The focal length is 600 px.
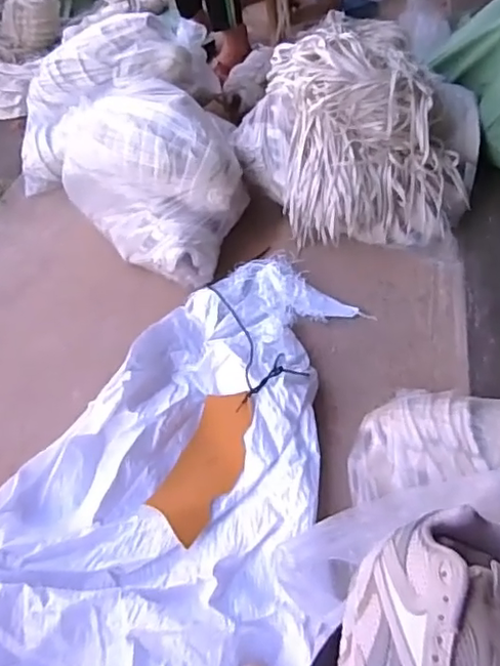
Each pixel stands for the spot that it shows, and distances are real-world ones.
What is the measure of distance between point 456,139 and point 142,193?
0.734 metres

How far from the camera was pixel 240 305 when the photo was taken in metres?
1.201

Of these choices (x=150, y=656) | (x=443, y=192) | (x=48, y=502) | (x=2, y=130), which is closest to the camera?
(x=150, y=656)

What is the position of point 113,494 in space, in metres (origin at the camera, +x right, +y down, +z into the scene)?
(-0.207, 0.241, 0.988)

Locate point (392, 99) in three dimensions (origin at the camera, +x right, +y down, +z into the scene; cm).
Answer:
(29.8, -48.7, 115.9)

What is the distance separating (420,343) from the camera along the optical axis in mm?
1129

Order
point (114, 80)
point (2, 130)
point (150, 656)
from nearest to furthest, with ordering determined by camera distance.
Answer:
point (150, 656), point (114, 80), point (2, 130)

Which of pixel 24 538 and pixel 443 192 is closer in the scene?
pixel 24 538

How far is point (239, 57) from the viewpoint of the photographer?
187.1 centimetres

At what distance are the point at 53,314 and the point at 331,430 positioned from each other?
27.87 inches

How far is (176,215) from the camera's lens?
4.152 ft

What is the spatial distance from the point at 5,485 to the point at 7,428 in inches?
5.54

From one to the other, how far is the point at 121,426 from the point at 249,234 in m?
0.601

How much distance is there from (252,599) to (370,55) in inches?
42.05

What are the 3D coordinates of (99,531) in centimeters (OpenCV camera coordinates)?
(-21.4, 28.0, 93.5)

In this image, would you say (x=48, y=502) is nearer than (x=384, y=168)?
Yes

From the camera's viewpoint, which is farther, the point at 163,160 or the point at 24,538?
the point at 163,160

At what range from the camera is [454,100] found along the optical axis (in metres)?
1.327

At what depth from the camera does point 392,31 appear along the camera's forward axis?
1794 mm

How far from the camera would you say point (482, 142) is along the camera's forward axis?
4.271 ft

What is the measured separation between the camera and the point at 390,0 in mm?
2330

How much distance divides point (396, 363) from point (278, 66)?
0.761 meters

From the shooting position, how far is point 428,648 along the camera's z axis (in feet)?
1.290
